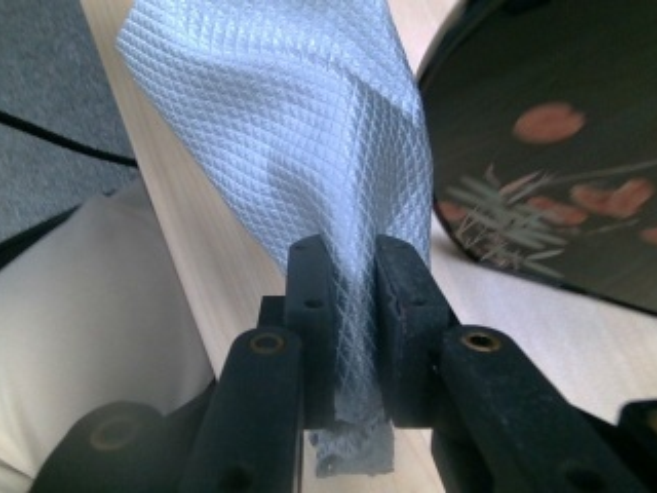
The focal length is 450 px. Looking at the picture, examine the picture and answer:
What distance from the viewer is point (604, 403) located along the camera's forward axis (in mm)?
216

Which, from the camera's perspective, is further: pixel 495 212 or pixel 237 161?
pixel 495 212

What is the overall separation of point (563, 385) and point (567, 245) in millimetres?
80

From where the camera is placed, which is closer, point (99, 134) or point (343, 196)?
point (343, 196)

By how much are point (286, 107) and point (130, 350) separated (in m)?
0.26

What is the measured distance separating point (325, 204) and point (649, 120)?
8.3cm

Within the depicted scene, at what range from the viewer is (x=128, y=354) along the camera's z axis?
300mm

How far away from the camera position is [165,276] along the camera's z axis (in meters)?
0.32

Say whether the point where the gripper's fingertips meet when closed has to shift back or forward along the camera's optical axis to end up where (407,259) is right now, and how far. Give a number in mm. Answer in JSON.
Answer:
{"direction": "back", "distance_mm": 25}

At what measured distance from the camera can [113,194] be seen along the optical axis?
0.35 metres

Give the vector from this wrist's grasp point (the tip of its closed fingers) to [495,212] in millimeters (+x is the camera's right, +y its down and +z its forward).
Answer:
(60, -19, 60)

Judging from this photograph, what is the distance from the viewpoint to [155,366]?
298 mm

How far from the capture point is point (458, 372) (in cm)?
6.4

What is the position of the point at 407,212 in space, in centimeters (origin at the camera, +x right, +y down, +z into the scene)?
(1.8, -0.8, 10.2)

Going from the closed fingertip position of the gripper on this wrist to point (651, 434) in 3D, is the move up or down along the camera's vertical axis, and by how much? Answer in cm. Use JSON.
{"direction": "down", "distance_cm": 1.7}

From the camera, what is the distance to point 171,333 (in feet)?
1.00

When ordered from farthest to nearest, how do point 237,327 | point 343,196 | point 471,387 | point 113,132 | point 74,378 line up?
point 113,132 → point 74,378 → point 237,327 → point 343,196 → point 471,387

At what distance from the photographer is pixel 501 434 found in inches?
2.05

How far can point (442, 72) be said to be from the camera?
97 mm

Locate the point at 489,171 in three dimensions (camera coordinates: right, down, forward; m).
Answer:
(0.053, -0.025, 0.150)

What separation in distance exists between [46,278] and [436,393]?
33.5 cm

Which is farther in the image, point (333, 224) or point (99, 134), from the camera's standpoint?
point (99, 134)

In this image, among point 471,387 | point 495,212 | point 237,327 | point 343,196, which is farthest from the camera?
point 237,327

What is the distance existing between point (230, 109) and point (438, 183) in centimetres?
9.3

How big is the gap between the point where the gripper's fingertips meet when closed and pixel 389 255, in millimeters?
26

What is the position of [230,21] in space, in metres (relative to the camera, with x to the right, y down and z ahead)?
(-0.021, -0.048, 0.094)

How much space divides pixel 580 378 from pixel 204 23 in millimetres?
223
